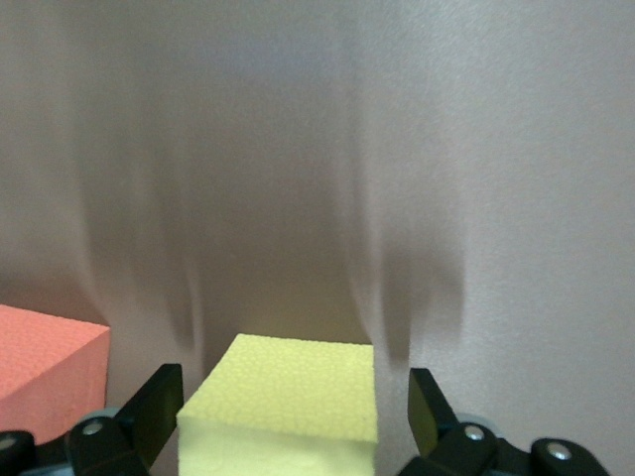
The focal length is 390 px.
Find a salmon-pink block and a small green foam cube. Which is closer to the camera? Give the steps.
Salmon-pink block: at (54, 357), depth ~ 14.7 cm
Small green foam cube: at (285, 406), depth ~ 11.8 cm
Comparison: 11.8 < 14.7
Closer: small green foam cube
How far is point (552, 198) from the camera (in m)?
0.146
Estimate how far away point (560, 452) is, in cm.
9.4
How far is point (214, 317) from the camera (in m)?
0.169
